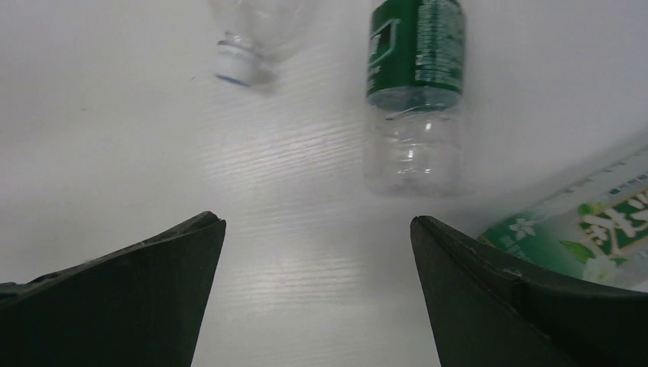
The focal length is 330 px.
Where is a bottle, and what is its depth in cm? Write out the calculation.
Pixel: (415, 70)
Edge pixels: (367, 95), (462, 98)
Span in pixels = √((462 − 367)² + (98 − 95)²) = 95 px
True span ≈ 5.7 cm
Depth = focal length × true span ÷ span in pixels = 330 × 5.7 ÷ 95 = 19.8 cm
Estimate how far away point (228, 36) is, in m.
0.228
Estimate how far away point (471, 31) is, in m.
0.241
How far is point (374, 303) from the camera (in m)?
0.253
